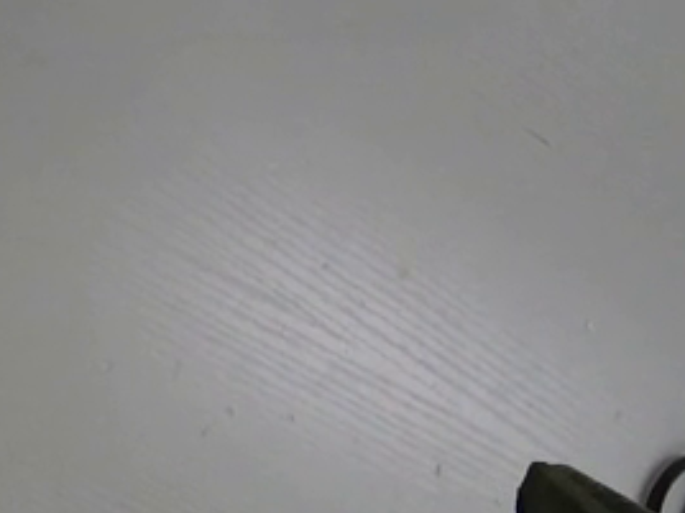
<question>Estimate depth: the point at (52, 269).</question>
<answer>~35.1 cm</answer>
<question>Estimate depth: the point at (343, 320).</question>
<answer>~39.1 cm</answer>
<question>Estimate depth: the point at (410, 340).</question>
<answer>~40.1 cm</answer>
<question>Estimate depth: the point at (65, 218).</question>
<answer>~35.5 cm</answer>
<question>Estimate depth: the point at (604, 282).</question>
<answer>~44.2 cm</answer>
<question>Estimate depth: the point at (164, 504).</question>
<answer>~35.2 cm</answer>
